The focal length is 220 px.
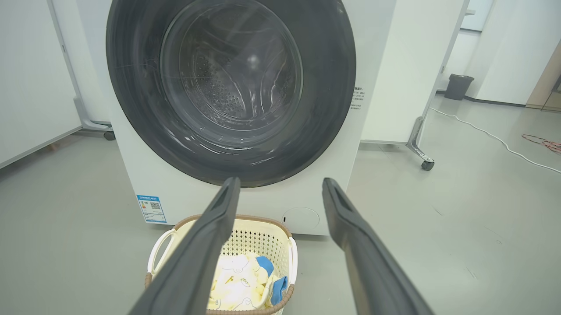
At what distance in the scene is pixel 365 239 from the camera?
7.0cm

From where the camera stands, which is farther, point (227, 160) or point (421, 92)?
point (421, 92)

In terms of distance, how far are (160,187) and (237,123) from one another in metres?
0.270

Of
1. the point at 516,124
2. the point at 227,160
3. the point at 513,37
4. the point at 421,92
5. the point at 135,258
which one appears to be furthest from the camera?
the point at 513,37

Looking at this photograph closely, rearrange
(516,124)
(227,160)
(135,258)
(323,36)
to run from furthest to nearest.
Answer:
(516,124) → (135,258) → (227,160) → (323,36)

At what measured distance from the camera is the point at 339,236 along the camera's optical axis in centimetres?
8.5

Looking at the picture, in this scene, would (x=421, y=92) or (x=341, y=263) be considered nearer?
(x=341, y=263)

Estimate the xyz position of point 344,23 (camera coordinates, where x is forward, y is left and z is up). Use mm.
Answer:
(343, -106, 208)

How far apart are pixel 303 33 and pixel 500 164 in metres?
1.470

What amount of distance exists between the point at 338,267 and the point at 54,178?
112.0cm

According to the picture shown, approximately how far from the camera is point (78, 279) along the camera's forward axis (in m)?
0.507

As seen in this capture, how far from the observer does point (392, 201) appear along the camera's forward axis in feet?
2.797

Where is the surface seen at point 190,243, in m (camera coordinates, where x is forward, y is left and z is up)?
(0.073, 0.029, -0.031)

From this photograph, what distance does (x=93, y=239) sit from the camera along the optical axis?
60.7 centimetres

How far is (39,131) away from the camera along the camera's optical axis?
910 mm

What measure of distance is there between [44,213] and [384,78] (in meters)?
1.438

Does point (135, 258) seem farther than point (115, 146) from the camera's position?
No

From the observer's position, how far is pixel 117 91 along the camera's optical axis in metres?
0.424

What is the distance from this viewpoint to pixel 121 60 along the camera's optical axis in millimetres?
398

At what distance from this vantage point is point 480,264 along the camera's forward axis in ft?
2.012

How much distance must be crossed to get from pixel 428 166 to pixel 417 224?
454 mm

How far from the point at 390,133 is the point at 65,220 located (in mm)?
1423

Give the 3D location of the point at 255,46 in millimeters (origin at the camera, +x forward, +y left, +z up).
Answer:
(424, 45, 209)
